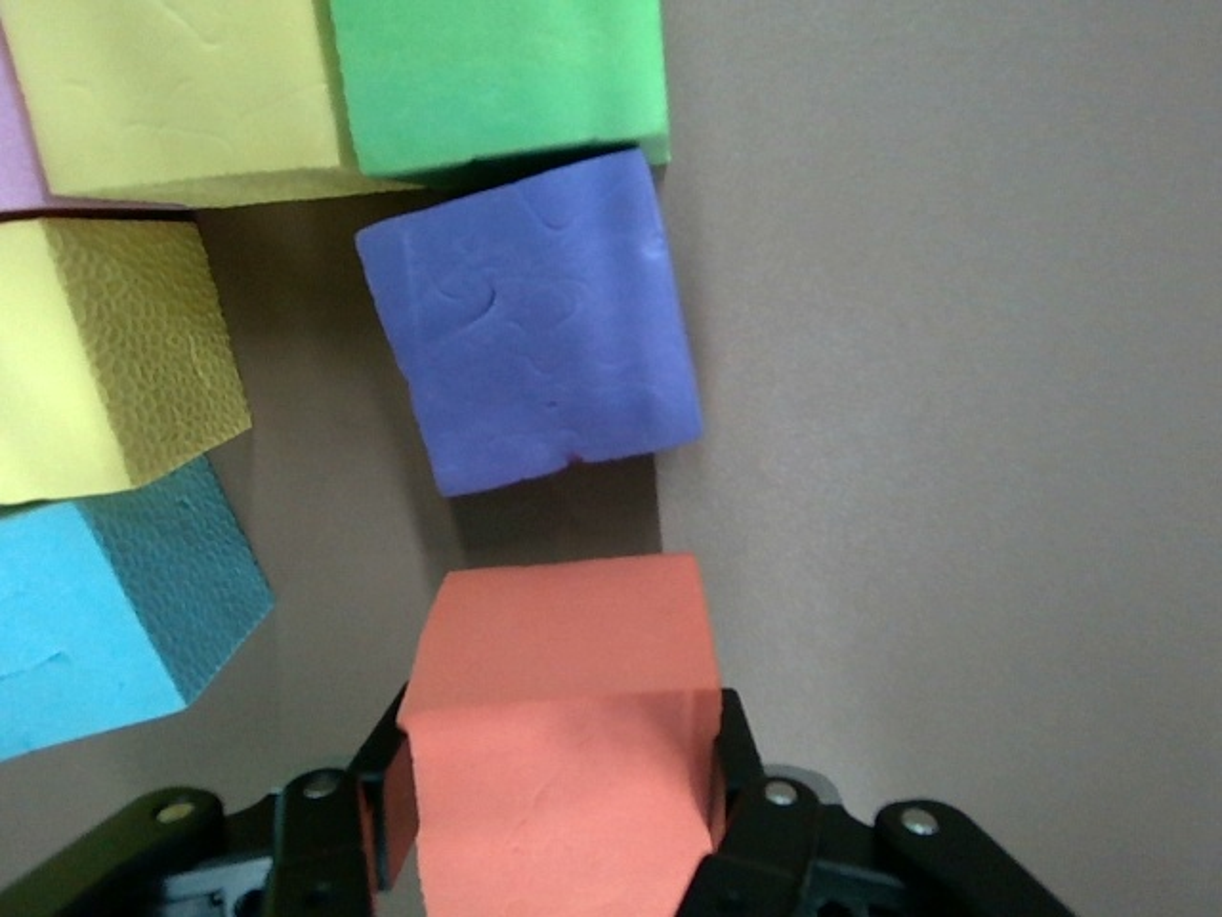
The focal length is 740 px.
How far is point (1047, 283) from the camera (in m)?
0.20
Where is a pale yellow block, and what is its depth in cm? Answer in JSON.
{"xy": [121, 386], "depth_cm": 16.4}
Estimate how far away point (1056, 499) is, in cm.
21.4
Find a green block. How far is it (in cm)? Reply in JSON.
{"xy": [455, 85], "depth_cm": 13.5}
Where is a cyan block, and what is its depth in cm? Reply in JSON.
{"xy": [134, 591], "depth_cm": 17.7}
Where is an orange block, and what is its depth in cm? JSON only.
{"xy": [562, 707], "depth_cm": 13.7}
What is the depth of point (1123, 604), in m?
0.22
